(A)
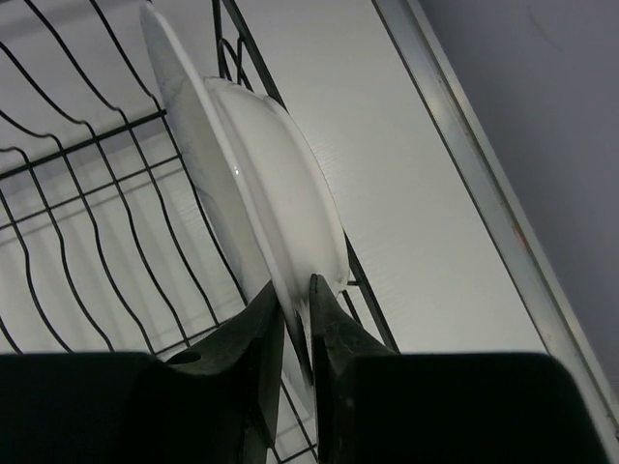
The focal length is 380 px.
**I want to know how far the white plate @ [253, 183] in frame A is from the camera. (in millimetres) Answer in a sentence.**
The white plate @ [253, 183] in frame A sits 115 millimetres from the camera.

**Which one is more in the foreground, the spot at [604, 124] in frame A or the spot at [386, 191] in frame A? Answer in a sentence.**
Looking at the spot at [604, 124] in frame A and the spot at [386, 191] in frame A, what sits nearer the lens is the spot at [604, 124] in frame A.

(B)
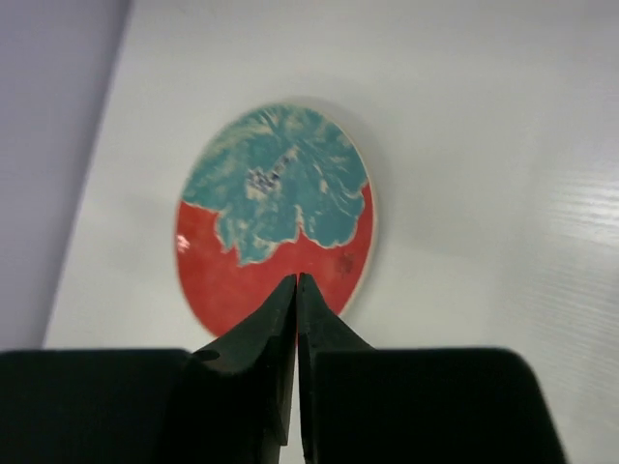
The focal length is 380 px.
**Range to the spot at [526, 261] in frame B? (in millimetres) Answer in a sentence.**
The estimated depth of the spot at [526, 261] in frame B from the camera is 242 millimetres.

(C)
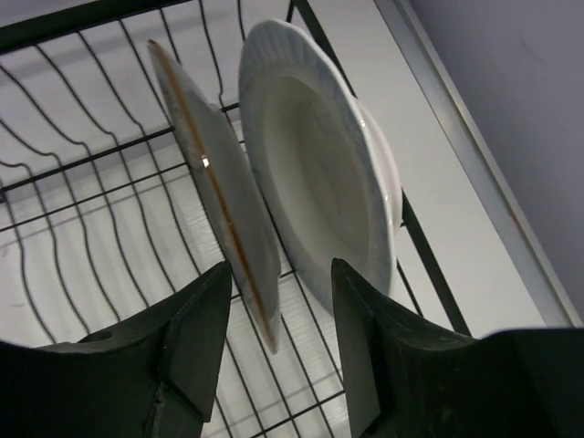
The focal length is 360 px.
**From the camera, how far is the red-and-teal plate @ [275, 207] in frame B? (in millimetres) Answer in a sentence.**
The red-and-teal plate @ [275, 207] in frame B appears at a camera distance of 326 millimetres.

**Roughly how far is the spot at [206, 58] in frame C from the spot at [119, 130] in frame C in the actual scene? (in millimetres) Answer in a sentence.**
From the spot at [206, 58] in frame C to the spot at [119, 130] in frame C it is 116 millimetres.

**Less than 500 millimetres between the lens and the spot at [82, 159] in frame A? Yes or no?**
Yes.

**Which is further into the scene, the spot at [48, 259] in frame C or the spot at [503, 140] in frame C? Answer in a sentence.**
Of the spot at [48, 259] in frame C and the spot at [503, 140] in frame C, the more remote from the camera is the spot at [503, 140] in frame C.

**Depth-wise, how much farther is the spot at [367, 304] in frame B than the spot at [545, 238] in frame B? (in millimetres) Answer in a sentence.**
The distance from the camera to the spot at [367, 304] in frame B exceeds that to the spot at [545, 238] in frame B by 54 millimetres.

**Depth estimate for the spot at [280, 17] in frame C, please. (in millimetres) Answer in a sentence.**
The spot at [280, 17] in frame C lies at roughly 396 millimetres from the camera.

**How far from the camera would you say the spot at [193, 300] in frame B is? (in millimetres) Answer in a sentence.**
The depth of the spot at [193, 300] in frame B is 355 millimetres.

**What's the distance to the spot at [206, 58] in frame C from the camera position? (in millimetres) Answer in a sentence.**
Judging by eye, the spot at [206, 58] in frame C is 379 millimetres from the camera.

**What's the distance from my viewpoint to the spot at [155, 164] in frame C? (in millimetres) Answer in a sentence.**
Measured from the camera, the spot at [155, 164] in frame C is 351 millimetres away.

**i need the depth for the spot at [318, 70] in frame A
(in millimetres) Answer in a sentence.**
The camera sees the spot at [318, 70] in frame A at a depth of 338 millimetres.

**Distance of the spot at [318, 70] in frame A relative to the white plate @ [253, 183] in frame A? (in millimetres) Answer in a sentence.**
The 3D distance between the white plate @ [253, 183] in frame A and the spot at [318, 70] in frame A comes to 260 millimetres.

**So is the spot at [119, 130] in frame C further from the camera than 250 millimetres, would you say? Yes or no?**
Yes.

